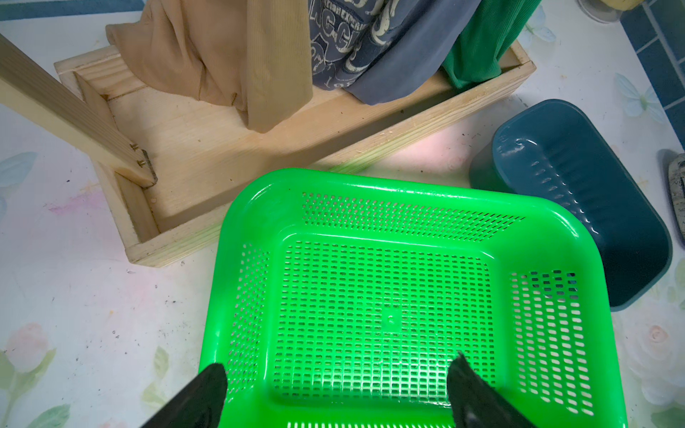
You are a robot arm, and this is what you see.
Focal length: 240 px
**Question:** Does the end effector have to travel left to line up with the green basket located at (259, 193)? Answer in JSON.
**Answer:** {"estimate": true}

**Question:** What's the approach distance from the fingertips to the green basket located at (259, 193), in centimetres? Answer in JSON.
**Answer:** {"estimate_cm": 14.7}

